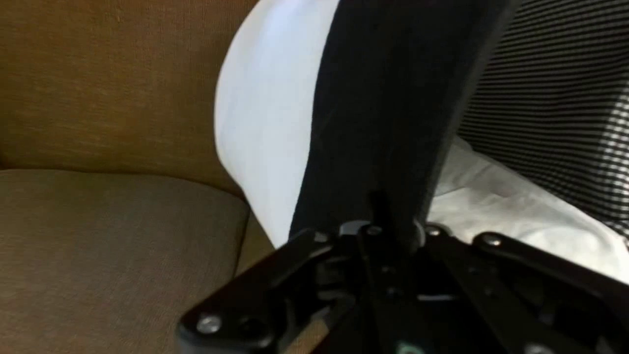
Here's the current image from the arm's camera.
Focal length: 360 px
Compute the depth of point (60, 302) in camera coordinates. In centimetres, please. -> 50.9 cm
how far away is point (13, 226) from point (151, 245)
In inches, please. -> 8.9 in
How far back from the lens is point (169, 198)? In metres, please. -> 0.681 m
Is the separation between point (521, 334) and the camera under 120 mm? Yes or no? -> yes
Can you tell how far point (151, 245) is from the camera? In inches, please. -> 23.5 in
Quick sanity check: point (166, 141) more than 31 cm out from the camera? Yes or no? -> yes
